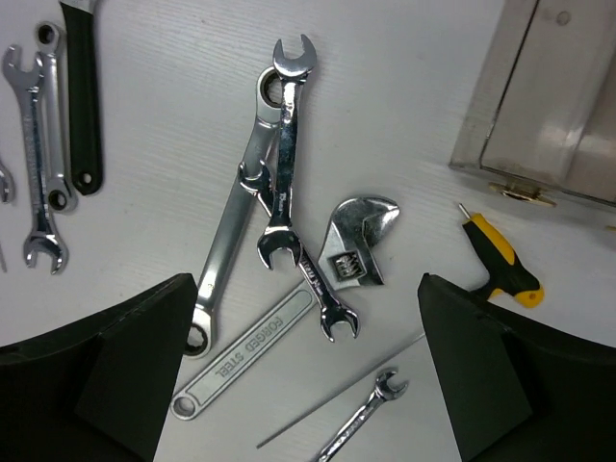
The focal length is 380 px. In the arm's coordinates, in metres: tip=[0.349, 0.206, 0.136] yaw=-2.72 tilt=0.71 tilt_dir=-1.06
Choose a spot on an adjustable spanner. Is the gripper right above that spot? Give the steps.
Adjustable spanner: pixel (356, 241)
Where the gripper would land: (322, 231)
Offset right in the image ≈ 0.025 m
Offset up in the image ≈ -0.006 m
Image right, in the arm's axes = (cos(yaw), sin(yaw)) = (cos(-2.72), sin(-2.72)) = (-0.912, -0.409)
Image up, in the arm's axes = (-sin(yaw), cos(yaw)) = (0.409, -0.912)
Move = offset right · image right + offset up · image up = 0.025 · (-0.912, -0.409) + (-0.006) · (0.409, -0.912) = (-0.025, -0.005) m
Target = tip + move = (0.349, 0.206) + (-0.025, -0.005) = (0.324, 0.201) m
Length of the move = √((-0.025)² + (-0.005)²) = 0.025 m
Lined up (within 0.02 m)? 0.025 ≥ 0.02, so no
